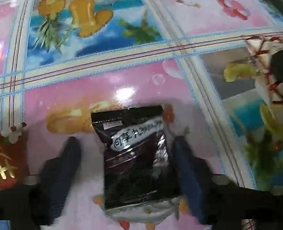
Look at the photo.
Question: The black snack packet at <136, 155> or point <76, 63>, farther from camera?
Answer: Point <76, 63>.

Question: depth of point <76, 81>
In cm, please.
Answer: About 14.5 centimetres.

Question: i need the depth for point <65, 222>
In cm, please.
Answer: About 10.5 centimetres.

Question: In this picture, how far from the camera is point <77, 2> (cm)?
Answer: About 18.7 centimetres.

Question: the camera and point <235, 134> more than 6 centimetres apart?
Answer: Yes.

